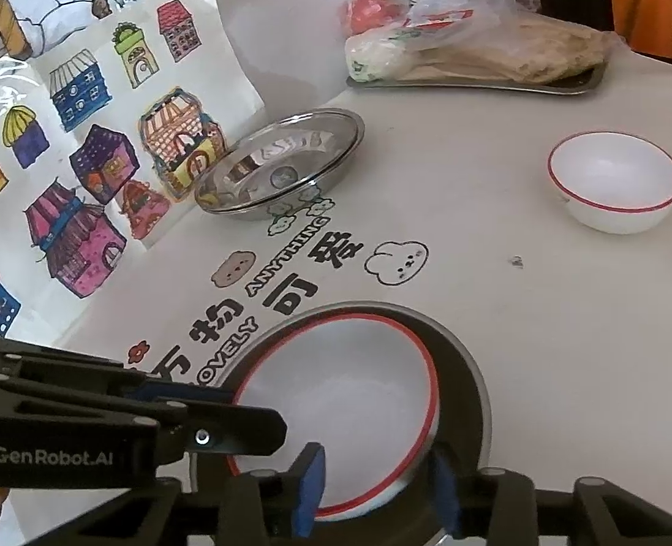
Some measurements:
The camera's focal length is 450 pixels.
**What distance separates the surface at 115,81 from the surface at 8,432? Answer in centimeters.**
roughly 38.2cm

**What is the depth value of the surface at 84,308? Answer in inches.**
roughly 16.0in

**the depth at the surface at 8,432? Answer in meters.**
roughly 0.085m

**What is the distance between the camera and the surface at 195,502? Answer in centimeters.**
roughly 7.8cm

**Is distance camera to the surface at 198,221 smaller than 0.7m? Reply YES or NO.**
YES

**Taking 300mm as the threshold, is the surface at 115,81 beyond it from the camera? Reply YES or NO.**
YES

